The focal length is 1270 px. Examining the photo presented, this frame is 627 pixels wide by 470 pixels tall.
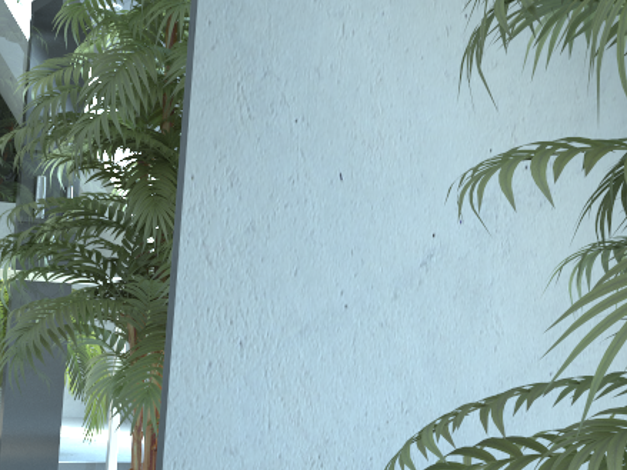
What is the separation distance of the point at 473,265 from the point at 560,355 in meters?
0.26

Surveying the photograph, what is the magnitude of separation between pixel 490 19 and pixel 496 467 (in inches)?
20.2

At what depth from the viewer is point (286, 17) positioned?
2.16m

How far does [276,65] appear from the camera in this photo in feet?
7.06

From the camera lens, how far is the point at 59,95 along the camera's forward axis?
2.00 m

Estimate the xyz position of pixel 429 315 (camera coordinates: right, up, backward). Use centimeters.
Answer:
(21, -14, -229)

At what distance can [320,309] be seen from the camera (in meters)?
2.19

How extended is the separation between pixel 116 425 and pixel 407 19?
874 mm

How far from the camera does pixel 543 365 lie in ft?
7.87

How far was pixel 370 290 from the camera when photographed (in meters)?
2.23

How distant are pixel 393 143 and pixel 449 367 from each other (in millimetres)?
418

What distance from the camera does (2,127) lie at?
196 centimetres

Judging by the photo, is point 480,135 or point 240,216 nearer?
point 240,216

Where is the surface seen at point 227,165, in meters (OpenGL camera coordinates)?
(-0.14, 0.12, -2.11)

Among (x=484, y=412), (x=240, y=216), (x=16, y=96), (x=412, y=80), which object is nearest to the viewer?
(x=484, y=412)

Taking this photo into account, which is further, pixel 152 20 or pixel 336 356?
pixel 336 356

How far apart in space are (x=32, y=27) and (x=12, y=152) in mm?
199

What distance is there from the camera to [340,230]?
2207 millimetres

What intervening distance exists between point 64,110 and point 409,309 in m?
0.71

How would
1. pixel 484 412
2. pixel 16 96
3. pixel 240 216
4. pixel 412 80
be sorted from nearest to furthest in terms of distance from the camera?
1. pixel 484 412
2. pixel 16 96
3. pixel 240 216
4. pixel 412 80

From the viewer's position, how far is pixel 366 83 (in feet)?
7.32

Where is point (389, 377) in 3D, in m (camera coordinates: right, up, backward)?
(0.13, -0.25, -2.25)

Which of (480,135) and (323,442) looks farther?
(480,135)
